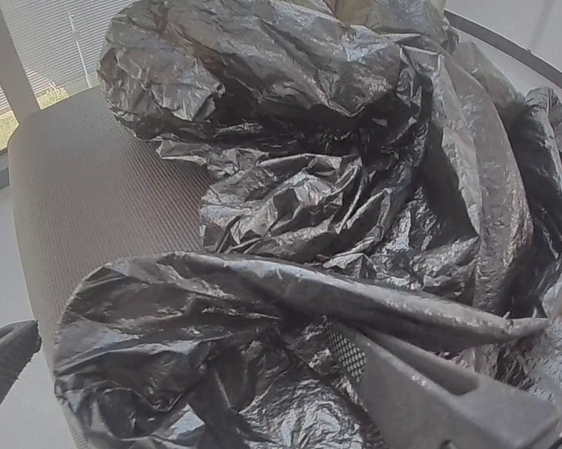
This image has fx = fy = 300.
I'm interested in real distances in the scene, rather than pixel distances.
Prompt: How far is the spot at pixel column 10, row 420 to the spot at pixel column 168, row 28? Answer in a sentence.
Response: Going straight from the spot at pixel column 10, row 420 to the spot at pixel column 168, row 28 covers 25.1 inches.

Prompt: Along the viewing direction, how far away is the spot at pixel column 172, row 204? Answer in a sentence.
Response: Relative to the camera, the spot at pixel column 172, row 204 sits at a depth of 6.1 inches.

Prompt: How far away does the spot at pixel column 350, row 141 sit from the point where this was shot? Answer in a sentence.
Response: The distance from the camera to the spot at pixel column 350, row 141 is 6.1 inches.

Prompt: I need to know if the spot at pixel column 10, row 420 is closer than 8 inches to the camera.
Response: no

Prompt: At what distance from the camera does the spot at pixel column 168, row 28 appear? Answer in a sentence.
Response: The spot at pixel column 168, row 28 has a depth from the camera of 4.9 inches.

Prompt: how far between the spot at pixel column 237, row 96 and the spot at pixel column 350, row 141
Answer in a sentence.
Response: The segment joining the spot at pixel column 237, row 96 and the spot at pixel column 350, row 141 has a length of 2.4 inches.

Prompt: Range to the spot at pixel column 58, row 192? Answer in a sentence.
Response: In camera coordinates, the spot at pixel column 58, row 192 has a depth of 5.7 inches.

